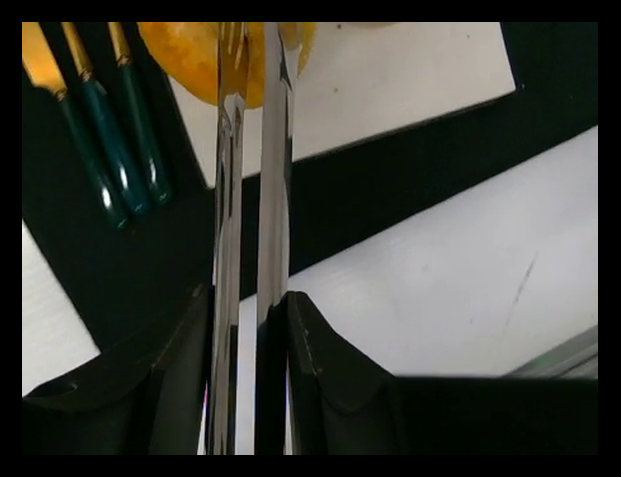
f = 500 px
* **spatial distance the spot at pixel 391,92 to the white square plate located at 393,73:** 12 mm
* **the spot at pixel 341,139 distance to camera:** 316 mm
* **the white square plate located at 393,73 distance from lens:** 318 mm
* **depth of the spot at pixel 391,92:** 320 mm
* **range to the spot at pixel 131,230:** 299 mm
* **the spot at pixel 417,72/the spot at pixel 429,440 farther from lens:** the spot at pixel 417,72
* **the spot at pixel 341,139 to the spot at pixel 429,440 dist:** 294 mm
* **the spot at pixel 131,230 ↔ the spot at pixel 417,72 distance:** 205 mm
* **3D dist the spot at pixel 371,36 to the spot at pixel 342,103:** 44 mm
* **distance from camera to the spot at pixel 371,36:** 311 mm
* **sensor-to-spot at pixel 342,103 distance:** 313 mm
